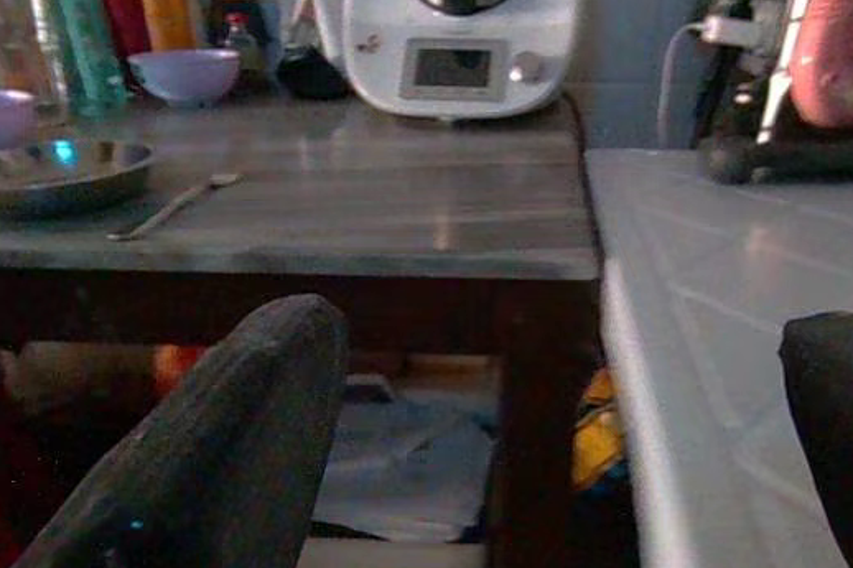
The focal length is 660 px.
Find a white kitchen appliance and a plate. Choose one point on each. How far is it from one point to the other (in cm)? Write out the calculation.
White kitchen appliance: pixel (419, 60), depth: about 77.6 cm
Plate: pixel (48, 167), depth: about 55.9 cm
Gap in the image plane: about 33.1 cm
Depth gap = 77.6 - 55.9 = 21.7 cm
Total distance = sqrt(gap in the image plane^2 + depth gap^2) = sqrt(33.1^2 + 21.7^2) = 39.6 cm
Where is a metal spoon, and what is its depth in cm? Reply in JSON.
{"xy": [224, 178], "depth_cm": 56.4}
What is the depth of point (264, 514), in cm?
6.8
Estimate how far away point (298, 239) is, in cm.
44.7
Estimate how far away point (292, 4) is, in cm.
97.9
